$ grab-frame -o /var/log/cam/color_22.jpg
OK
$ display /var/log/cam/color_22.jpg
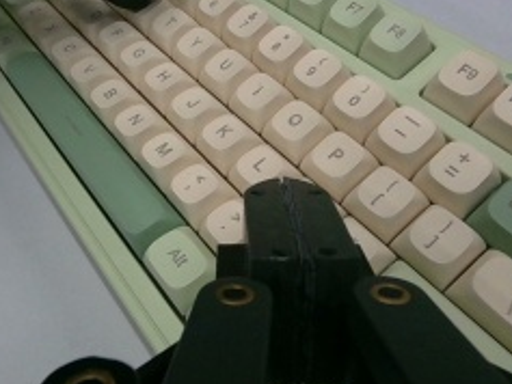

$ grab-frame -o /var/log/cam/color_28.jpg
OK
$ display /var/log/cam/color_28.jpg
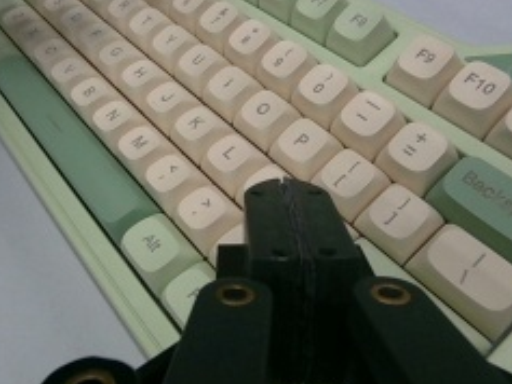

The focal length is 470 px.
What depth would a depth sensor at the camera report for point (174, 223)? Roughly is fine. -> 0.15 meters
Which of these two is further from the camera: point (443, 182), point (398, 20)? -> Point (398, 20)
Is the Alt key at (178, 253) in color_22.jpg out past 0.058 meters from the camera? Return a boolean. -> True
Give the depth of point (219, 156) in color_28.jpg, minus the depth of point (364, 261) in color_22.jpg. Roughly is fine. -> 0.07 meters
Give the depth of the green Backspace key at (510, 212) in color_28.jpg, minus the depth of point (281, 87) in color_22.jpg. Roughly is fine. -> -0.04 meters
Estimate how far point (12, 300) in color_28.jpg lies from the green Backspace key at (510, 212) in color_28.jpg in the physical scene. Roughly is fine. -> 0.17 meters
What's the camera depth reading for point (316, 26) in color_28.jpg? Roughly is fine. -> 0.17 meters
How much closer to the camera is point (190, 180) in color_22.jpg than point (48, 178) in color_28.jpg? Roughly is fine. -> 0.02 meters
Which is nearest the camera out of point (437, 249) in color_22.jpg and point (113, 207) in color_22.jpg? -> Point (437, 249) in color_22.jpg
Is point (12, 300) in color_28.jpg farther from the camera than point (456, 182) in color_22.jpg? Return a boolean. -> True
